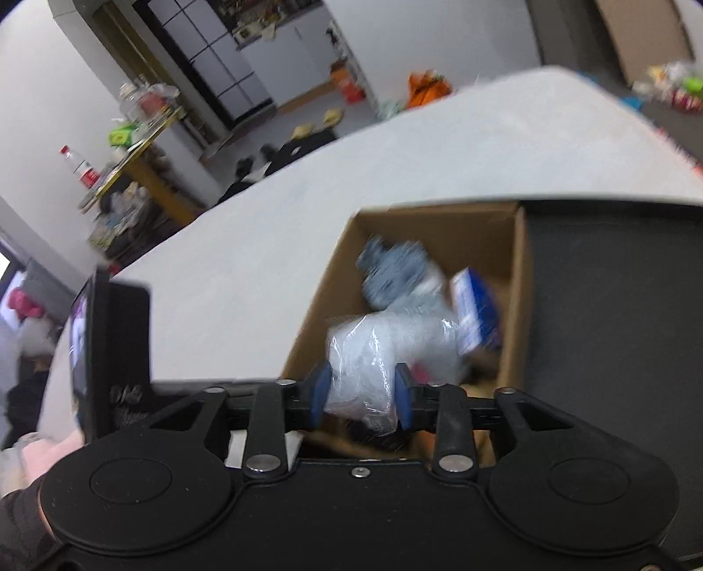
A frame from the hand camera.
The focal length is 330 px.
Query: If you stretched a string from point (430,77) straight to point (393,13), how long would it be in centimeters?
Result: 33.8 cm.
Query: Who is nearer to the camera, point (393,13) or point (401,97)?
Result: Point (393,13).
Query: Of point (430,77) and point (497,342), which one is farther from the camera?
Result: Point (430,77).
Query: Quick sanity check: point (273,263) more than 80 cm out from the camera? (Y/N)
Result: N.
Query: how far is point (497,342) from point (401,97) in real life
In centimeters, please.
Result: 141.4 cm.
